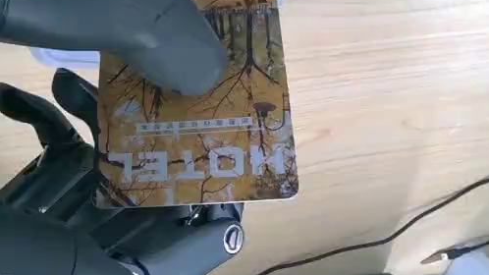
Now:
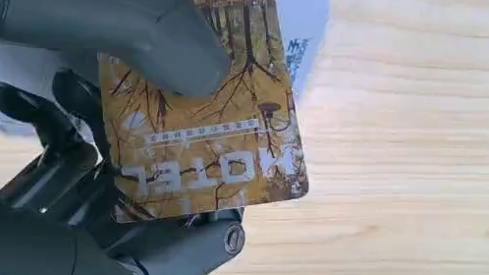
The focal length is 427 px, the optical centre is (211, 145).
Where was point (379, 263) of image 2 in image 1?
[332, 163]
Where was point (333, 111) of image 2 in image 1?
[293, 35]
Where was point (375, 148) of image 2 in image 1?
[324, 63]
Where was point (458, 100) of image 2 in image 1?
[375, 17]
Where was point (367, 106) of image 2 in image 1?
[317, 28]
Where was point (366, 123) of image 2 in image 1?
[316, 42]
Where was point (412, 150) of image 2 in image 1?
[349, 61]
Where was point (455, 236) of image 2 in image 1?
[381, 130]
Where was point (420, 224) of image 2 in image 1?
[358, 123]
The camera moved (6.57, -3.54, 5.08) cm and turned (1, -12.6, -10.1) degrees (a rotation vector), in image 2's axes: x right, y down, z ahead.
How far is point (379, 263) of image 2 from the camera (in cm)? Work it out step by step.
In image 1: (332, 163)
Lens distortion: small
With the camera's turn undone = (332, 163) rotated by (-1, 12.6, 10.1) degrees = (435, 204)
Shift in y = 204 - 263 = -59 px
Pixels from centre = 204 - 145 = 59 px
Depth = (focal length * move down - pixels from centre * move ahead) / shift = (427 * (-3.54) - 59 * 5.08) / (-59) = (-1511.58 - 299.72) / (-59) = -1811.3 / (-59) = 30.7 cm
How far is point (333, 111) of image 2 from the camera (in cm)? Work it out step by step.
In image 1: (293, 35)
Lens distortion: small
With the camera's turn undone = (293, 35) rotated by (-1, 12.6, 10.1) degrees = (415, 61)
Shift in x = 415 - 333 = 82 px
Pixels from centre = 415 - 211 = 204 px
Depth = (focal length * move right - pixels from centre * move ahead) / shift = (427 * 6.57 - 204 * 5.08) / 82 = (2805.39 - 1036.32) / 82 = 1769.07 / 82 = 21.6 cm
